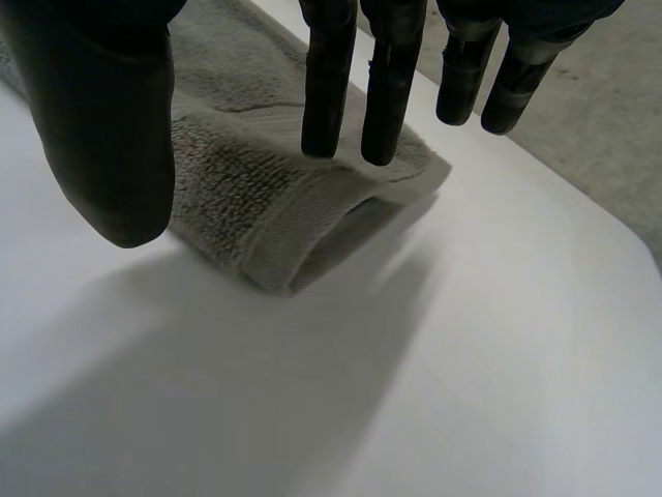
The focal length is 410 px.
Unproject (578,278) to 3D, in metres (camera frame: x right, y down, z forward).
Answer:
(0.200, 0.026, 0.321)

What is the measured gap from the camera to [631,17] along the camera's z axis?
50.2cm

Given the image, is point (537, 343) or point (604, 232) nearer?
point (537, 343)

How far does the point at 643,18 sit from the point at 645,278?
12.71 inches

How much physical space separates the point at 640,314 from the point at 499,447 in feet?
0.864

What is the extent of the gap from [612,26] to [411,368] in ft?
1.883

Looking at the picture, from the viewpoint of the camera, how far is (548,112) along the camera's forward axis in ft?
1.906

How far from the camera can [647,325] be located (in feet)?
1.107

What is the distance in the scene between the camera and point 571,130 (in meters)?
0.575

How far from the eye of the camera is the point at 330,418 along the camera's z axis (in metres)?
0.145

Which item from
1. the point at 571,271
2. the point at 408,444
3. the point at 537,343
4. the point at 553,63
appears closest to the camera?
the point at 408,444

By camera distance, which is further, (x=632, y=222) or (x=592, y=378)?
(x=632, y=222)

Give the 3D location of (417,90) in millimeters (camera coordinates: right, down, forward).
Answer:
(118, -204, 536)

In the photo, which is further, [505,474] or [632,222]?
[632,222]

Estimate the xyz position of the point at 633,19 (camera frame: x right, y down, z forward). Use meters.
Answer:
(0.380, -0.280, 0.502)

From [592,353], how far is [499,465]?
13.0 centimetres

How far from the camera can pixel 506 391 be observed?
19.7 centimetres

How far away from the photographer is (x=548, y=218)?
1.294 ft

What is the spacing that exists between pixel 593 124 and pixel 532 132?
7.7cm

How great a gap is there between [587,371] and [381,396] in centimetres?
15.6

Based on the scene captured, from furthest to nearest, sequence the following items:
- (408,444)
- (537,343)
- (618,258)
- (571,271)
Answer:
(618,258) > (571,271) > (537,343) > (408,444)

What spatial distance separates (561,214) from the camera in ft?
1.425

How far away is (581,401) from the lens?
0.221 m
